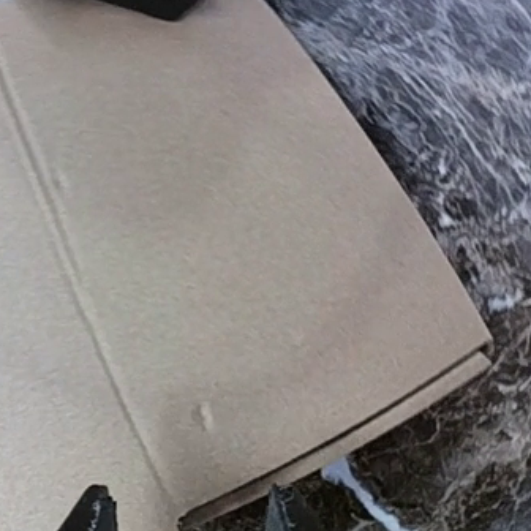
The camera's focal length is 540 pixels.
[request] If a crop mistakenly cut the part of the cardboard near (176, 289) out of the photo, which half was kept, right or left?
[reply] right
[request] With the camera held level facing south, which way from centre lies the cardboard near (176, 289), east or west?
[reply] east
